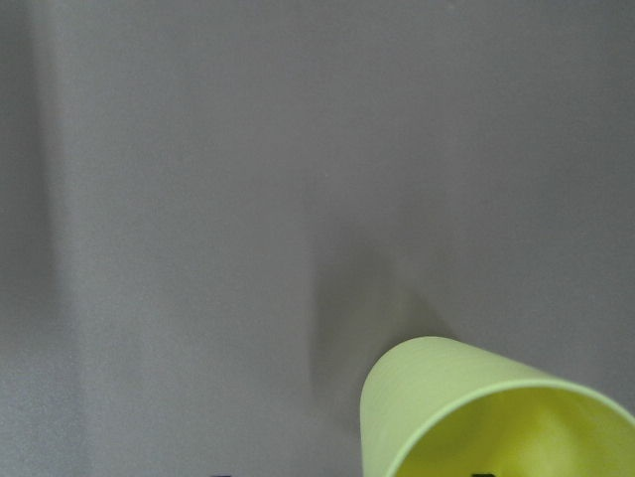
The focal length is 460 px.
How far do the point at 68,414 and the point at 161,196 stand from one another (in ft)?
0.314

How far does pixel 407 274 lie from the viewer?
19.2 centimetres

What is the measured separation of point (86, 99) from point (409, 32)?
5.13 inches

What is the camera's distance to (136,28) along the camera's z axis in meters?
0.179

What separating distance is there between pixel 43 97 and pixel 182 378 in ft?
0.402

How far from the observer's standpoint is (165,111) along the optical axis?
0.181 m

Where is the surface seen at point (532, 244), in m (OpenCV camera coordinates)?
(0.090, 0.002, 0.195)

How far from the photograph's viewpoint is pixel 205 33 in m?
0.181

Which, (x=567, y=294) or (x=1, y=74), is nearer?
(x=1, y=74)

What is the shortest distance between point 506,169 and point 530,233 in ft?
0.094

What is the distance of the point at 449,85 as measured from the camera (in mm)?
188

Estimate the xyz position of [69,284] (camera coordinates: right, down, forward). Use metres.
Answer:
(-0.098, 0.017, 0.182)

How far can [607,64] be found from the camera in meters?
0.192

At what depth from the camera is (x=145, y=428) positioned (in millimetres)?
188

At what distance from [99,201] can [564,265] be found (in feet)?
0.632

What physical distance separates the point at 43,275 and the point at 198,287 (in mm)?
61

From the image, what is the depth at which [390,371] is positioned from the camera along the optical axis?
6.68 inches

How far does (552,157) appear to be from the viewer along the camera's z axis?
19.3 centimetres

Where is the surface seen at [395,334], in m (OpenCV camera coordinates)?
(0.032, 0.039, 0.193)
